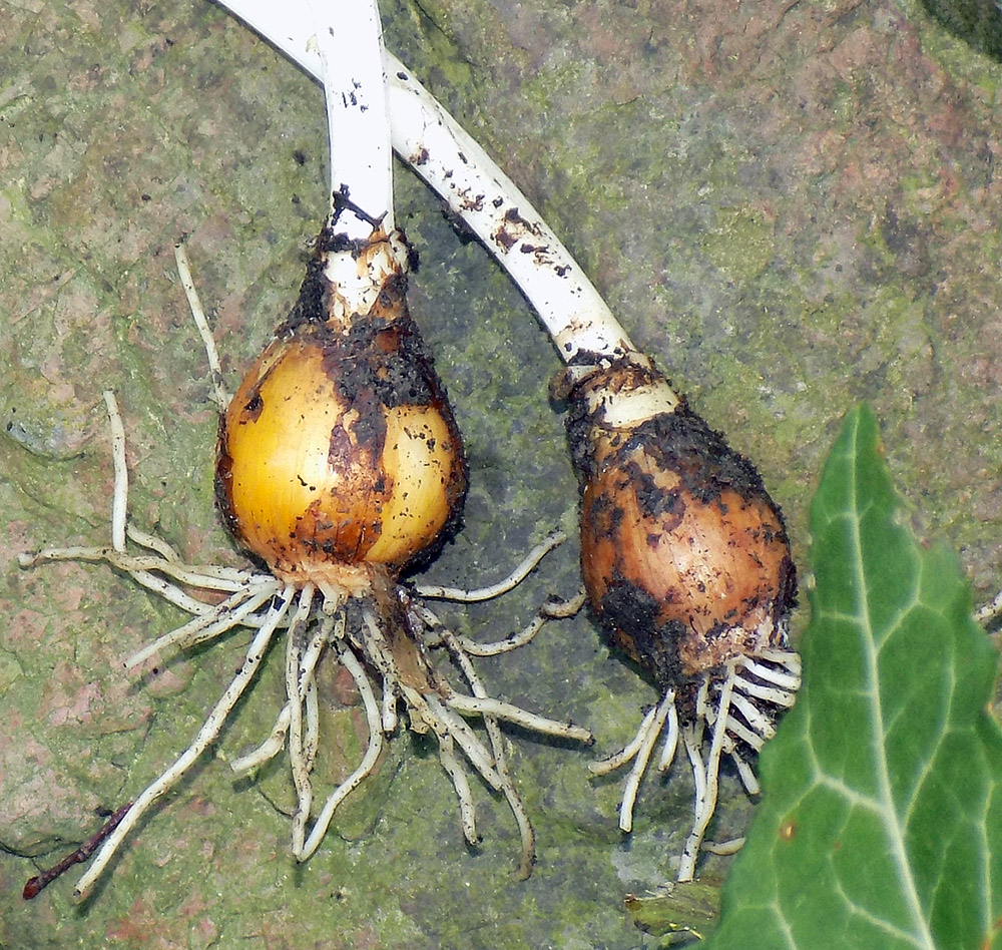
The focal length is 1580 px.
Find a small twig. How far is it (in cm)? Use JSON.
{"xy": [74, 857], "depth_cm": 19.5}
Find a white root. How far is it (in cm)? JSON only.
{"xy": [193, 749], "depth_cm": 18.3}
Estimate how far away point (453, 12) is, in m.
0.194
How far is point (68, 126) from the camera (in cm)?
19.5
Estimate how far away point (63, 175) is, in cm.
19.5
